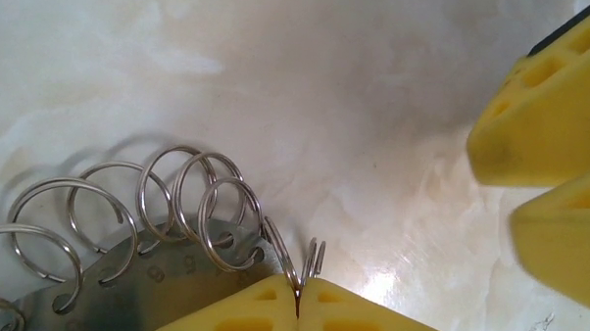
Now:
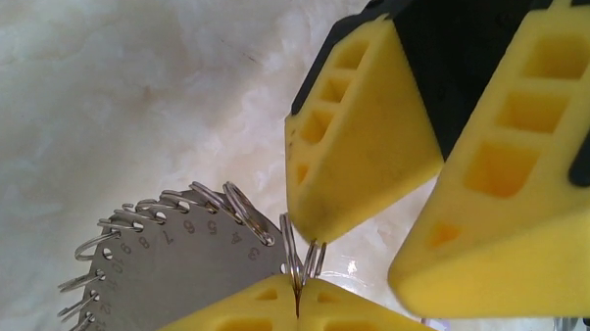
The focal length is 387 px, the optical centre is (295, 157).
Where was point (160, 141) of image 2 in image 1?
[383, 17]
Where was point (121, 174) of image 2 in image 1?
[320, 49]
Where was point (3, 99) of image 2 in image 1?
out of view
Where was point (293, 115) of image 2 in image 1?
moved
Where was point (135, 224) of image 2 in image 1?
moved
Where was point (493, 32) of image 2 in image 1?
out of view
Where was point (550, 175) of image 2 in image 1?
out of view
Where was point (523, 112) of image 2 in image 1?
out of view
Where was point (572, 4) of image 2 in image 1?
out of view
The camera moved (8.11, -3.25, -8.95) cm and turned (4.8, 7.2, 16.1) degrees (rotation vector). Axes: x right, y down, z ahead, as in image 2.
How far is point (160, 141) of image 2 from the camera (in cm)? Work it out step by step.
Match in image 1: (383, 17)
Lens distortion: small
Without the rotation = (383, 17) rotated by (-4.8, -7.2, -16.1) degrees = (296, 43)
Shift in x = 296 − 160 = 136 px
Pixels from centre = 296 − 295 = 1 px
Depth = (focal length × move right − pixels from centre × move ahead) ÷ shift = (387 × 8.11 − 1 × (-8.95)) ÷ 136 = (3138.57 − (-8.95)) ÷ 136 = 3147.52 ÷ 136 = 23.1 cm
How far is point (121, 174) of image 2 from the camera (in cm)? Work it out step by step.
Match in image 1: (320, 49)
Lens distortion: small
Without the rotation = (320, 49) rotated by (-4.8, -7.2, -16.1) degrees = (246, 87)
Shift in x = 246 − 121 = 125 px
Pixels from centre = 246 − 295 = -49 px
Depth = (focal length × move right − pixels from centre × move ahead) ÷ shift = (387 × 8.11 − (-49) × (-8.95)) ÷ 125 = (3138.57 − 438.55) ÷ 125 = 2700.02 ÷ 125 = 21.6 cm
